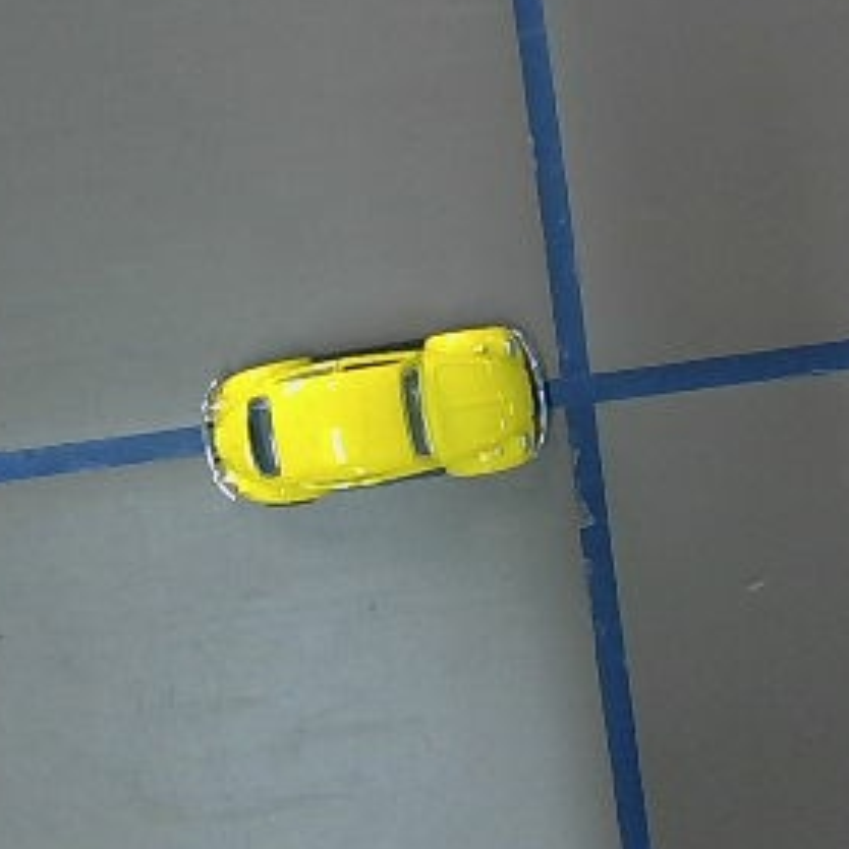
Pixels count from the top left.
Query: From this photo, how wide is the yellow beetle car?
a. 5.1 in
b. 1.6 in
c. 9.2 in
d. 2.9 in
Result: b
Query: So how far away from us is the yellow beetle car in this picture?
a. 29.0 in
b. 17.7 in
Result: b
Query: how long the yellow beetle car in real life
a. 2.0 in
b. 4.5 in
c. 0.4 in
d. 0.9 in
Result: b
